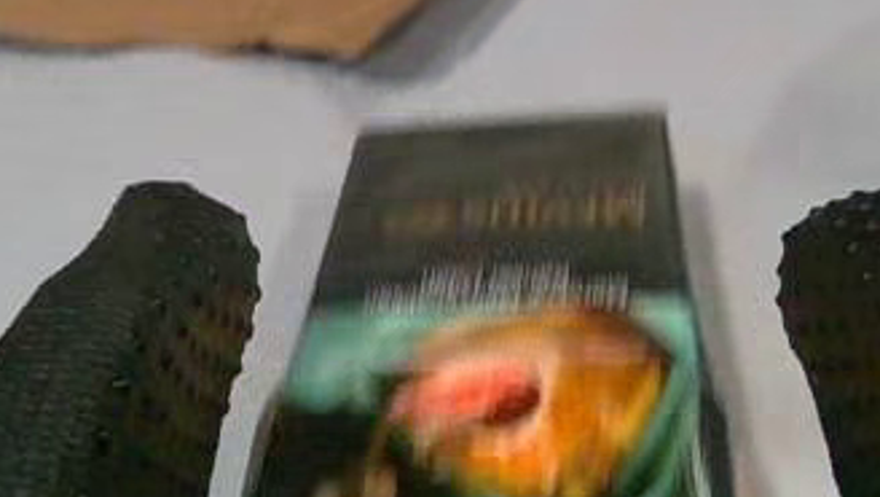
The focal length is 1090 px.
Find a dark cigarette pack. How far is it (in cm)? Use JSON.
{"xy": [489, 484], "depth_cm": 13.2}
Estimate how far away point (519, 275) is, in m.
0.161
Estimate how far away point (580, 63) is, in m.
0.249
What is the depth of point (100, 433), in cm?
6.6
